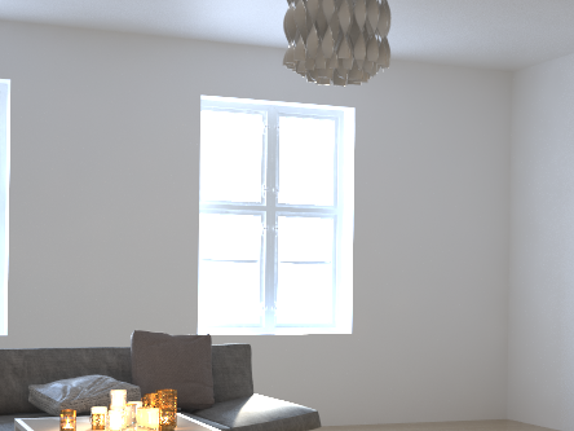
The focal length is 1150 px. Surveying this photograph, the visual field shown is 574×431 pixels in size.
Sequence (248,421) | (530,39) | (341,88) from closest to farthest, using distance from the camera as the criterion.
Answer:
(248,421), (530,39), (341,88)

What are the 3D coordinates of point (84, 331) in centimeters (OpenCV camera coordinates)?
(-139, 80, 794)

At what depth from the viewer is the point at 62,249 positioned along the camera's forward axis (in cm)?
792

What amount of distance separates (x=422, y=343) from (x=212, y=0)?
10.5ft

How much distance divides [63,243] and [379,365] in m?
2.53

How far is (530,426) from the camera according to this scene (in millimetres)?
8569

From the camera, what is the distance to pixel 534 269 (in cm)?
877

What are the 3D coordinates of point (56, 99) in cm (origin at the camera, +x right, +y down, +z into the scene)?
(-156, -78, 797)

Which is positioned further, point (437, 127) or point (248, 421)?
point (437, 127)

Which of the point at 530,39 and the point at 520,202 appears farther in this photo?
the point at 520,202

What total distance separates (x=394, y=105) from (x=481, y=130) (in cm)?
78

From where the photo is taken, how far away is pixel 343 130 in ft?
29.2

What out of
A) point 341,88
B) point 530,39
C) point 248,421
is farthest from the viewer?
point 341,88

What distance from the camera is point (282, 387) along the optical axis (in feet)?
27.6

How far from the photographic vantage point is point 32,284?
784cm

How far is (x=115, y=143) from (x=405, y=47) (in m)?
2.18

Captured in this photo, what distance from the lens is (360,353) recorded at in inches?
340

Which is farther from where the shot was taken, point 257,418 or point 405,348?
point 405,348

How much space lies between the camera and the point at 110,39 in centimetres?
812

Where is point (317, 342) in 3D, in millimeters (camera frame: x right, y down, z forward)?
(228, 947, 8531)

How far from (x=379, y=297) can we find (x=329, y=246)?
1.84 feet

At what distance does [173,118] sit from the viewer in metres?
8.24

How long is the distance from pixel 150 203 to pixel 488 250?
274cm
